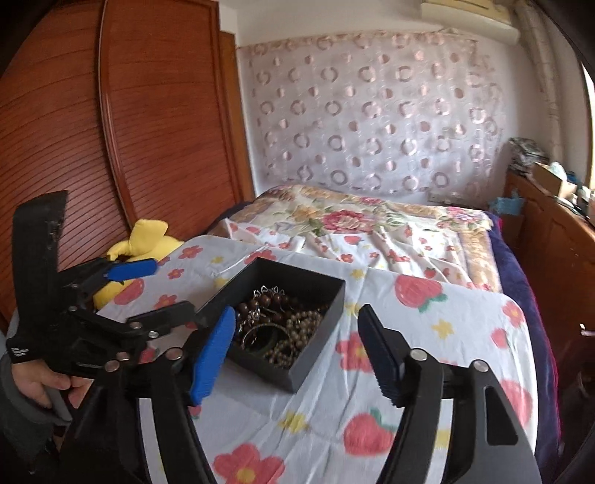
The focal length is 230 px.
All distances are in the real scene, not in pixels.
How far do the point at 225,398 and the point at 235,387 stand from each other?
17 millimetres

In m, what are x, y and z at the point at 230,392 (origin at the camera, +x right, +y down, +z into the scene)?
(-0.070, 0.150, 0.203)

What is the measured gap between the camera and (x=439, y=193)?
5.508ft

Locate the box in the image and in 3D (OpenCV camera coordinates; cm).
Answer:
(298,369), at (0.1, 10.4, 18.3)

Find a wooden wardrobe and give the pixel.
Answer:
(112, 130)

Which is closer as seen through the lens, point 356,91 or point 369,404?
point 369,404

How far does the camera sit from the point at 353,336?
0.832 ft

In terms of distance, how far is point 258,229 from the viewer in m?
1.012

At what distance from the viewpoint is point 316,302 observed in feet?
0.921

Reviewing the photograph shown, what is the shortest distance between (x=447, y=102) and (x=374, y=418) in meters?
2.045

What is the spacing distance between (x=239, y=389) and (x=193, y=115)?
3.850ft

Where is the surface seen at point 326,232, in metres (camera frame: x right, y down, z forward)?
(0.133, -0.083, 1.000)

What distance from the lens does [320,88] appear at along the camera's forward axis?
5.258 ft

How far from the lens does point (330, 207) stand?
1233 millimetres

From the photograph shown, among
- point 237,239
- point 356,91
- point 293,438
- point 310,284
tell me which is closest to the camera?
point 293,438

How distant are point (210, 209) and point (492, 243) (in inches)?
56.92

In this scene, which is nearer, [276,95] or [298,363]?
[298,363]

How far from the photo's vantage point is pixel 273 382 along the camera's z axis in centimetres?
20.5

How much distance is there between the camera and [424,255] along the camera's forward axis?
31.05 inches
